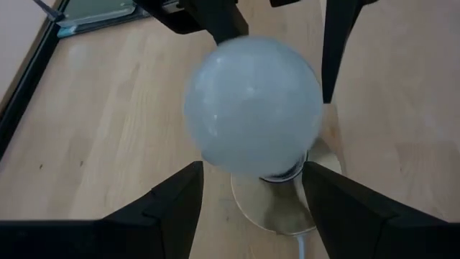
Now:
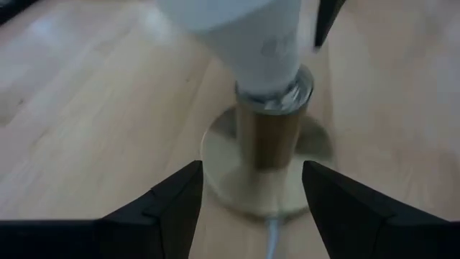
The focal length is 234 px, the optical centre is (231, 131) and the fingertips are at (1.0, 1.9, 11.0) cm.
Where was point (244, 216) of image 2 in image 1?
[275, 237]
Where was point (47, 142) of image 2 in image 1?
[112, 194]
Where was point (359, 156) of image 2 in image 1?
[366, 161]
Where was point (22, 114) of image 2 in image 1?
[86, 172]
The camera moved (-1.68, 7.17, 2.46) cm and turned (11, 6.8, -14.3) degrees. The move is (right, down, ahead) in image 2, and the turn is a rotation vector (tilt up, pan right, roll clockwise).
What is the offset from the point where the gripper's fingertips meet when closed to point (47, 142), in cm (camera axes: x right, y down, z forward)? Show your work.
Match in image 1: (112, 194)
Lens distortion: small
Corrected for the turn = (112, 194) rotated by (-11, -6.8, 14.3) degrees = (45, 211)
Disparity in y = 211 − 142 = 69 px
Pixels from centre = 211 − 131 = 80 px
Depth = (focal length × move down − pixels from centre × move ahead) ÷ disparity = (234 × 7.17 − 80 × 2.46) ÷ 69 = (1677.78 − 196.8) ÷ 69 = 1480.98 ÷ 69 = 21.5 cm
Right of the camera ≈ -17.3 cm
Down from the camera ≈ 1.0 cm
Offset = (right, down, depth) − fingertips = (-17.3, 1.0, 21.5) − (1.0, 1.9, 11.0) = (-18.3, -0.9, 10.5) cm
Between the fingers? no
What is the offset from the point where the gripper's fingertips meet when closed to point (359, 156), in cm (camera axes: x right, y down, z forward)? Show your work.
Match in image 1: (366, 161)
Lens distortion: small
Corrected for the turn = (366, 161) rotated by (-11, -6.8, 14.3) degrees = (321, 235)
Disparity in y = 235 − 156 = 79 px
Pixels from centre = 235 − 131 = 104 px
Depth = (focal length × move down − pixels from centre × move ahead) ÷ disparity = (234 × 7.17 − 104 × 2.46) ÷ 79 = (1677.78 − 255.84) ÷ 79 = 1421.94 ÷ 79 = 18.0 cm
Right of the camera ≈ 10.0 cm
Down from the camera ≈ 1.9 cm
Offset = (right, down, depth) − fingertips = (10.0, 1.9, 18.0) − (1.0, 1.9, 11.0) = (9.0, 0.0, 7.0) cm
Between the fingers? no
